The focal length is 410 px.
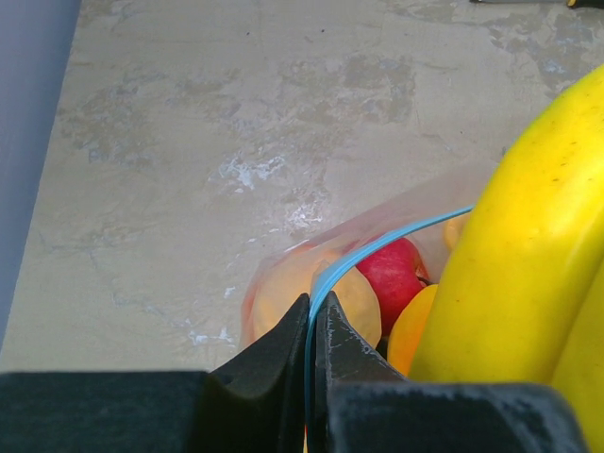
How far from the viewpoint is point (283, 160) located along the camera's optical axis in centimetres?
40.8

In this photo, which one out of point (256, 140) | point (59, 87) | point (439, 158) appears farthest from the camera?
point (59, 87)

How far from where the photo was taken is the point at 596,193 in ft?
0.244

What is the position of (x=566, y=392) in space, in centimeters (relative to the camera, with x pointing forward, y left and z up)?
(7.4, -5.2, -3.2)

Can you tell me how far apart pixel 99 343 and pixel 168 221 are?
128 millimetres

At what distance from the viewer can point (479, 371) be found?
0.280 ft

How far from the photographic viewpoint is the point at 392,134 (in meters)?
0.394

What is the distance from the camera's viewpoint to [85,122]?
0.466m

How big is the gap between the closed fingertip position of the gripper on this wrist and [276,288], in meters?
0.083

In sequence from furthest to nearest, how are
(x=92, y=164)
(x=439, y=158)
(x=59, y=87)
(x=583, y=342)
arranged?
1. (x=59, y=87)
2. (x=92, y=164)
3. (x=439, y=158)
4. (x=583, y=342)

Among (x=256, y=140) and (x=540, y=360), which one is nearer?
(x=540, y=360)

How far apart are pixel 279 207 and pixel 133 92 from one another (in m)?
0.222

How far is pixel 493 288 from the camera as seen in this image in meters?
0.084

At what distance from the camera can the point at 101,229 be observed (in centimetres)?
42.3

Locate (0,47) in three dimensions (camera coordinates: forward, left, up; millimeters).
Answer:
(445, 308, 183)

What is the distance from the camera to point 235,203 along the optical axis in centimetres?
40.4

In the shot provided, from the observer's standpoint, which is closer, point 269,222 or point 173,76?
point 269,222

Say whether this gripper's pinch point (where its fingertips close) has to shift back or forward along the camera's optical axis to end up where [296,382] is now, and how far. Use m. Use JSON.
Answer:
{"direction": "back", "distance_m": 0.078}

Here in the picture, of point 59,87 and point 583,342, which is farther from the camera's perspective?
point 59,87

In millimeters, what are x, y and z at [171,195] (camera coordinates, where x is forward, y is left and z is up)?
(419, 129, 31)

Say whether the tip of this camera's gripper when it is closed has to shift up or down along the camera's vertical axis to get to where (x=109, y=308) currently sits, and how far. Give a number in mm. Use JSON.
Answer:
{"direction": "down", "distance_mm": 51}

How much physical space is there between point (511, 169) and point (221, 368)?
7.6 centimetres

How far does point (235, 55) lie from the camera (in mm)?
456

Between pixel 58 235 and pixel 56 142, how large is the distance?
10.8 cm

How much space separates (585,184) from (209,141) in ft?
1.289

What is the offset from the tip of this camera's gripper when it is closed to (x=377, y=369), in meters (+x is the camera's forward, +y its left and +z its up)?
(-0.070, -0.009, -0.002)

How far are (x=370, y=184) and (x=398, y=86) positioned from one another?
112 millimetres
